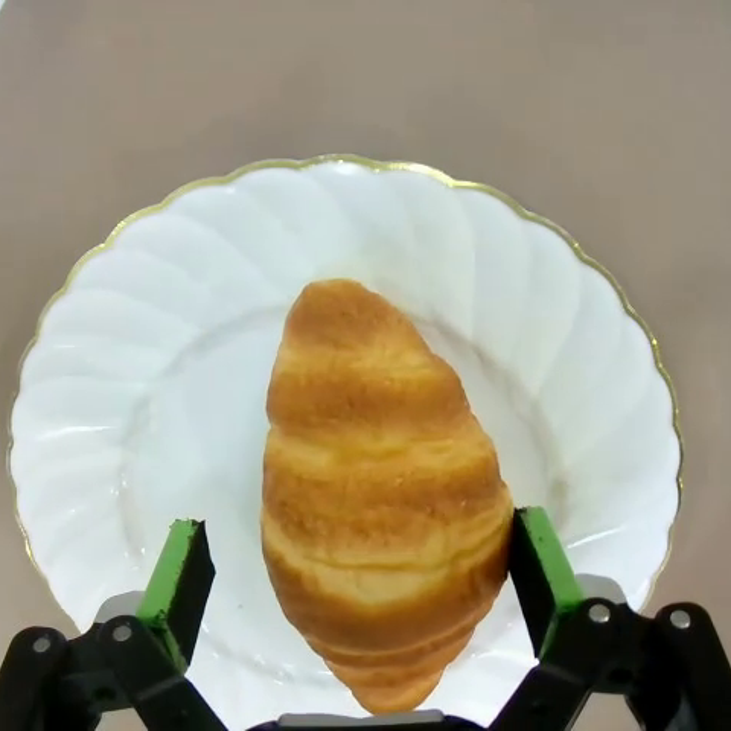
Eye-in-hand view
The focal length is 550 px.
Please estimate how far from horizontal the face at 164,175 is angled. 0°
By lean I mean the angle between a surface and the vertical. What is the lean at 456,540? 58°
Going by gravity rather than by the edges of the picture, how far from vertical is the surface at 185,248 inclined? 77°
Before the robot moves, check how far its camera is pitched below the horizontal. 75°
